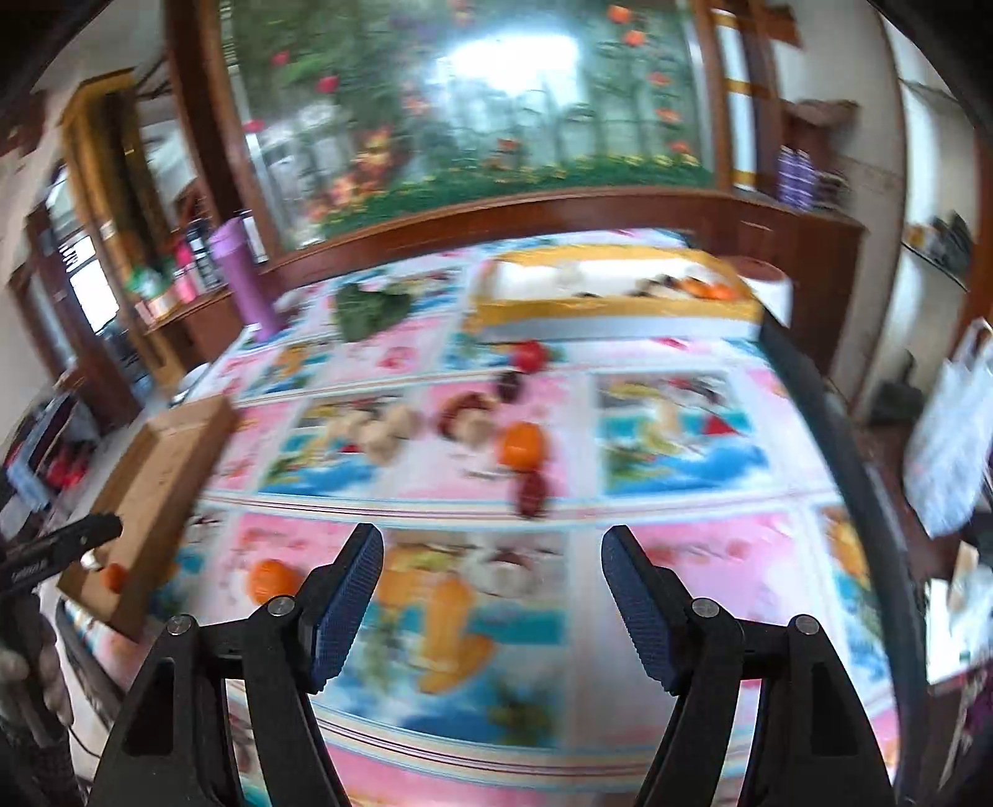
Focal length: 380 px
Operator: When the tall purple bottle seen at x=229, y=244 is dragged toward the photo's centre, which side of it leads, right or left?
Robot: right
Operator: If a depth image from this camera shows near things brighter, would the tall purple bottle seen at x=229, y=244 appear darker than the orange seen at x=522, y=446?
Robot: yes
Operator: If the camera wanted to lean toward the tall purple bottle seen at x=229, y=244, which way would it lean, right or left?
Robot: left
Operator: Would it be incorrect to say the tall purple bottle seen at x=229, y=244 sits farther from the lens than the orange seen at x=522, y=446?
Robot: no
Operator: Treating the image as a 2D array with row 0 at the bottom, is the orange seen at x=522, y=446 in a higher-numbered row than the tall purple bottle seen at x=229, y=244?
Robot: no
